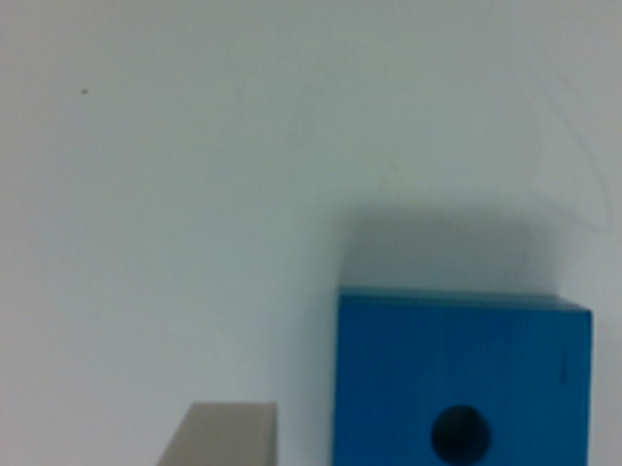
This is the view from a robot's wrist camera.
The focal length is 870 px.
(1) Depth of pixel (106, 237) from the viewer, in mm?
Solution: 261 millimeters
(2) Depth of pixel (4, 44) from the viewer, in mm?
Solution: 256 millimeters
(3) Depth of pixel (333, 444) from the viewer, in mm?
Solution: 239 millimeters
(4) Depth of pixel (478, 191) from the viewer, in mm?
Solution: 262 millimeters
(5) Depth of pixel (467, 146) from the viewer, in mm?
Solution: 261 millimeters
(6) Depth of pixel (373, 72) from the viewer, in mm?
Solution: 259 millimeters
